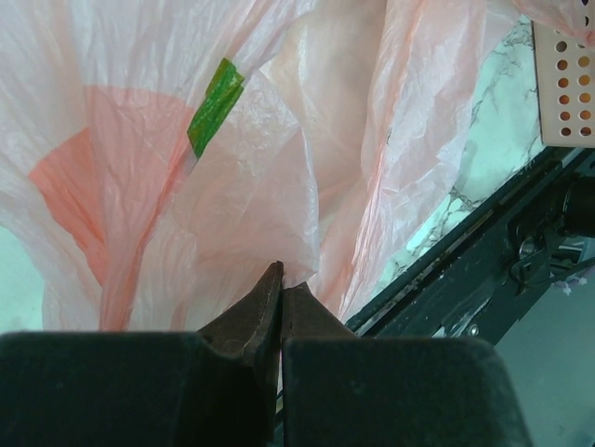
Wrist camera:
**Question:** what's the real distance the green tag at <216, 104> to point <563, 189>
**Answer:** 36.6 centimeters

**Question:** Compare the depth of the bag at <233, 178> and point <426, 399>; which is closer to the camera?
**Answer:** Point <426, 399>

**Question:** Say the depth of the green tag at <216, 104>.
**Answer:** 17.9 centimeters

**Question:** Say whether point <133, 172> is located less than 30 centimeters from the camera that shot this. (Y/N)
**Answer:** Y

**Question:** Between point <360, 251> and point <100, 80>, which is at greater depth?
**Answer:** Point <360, 251>

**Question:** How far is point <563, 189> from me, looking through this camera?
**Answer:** 36.9 centimeters

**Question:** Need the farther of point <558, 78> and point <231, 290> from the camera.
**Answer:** Point <558, 78>

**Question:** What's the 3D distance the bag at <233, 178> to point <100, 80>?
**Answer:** 6.9 centimeters

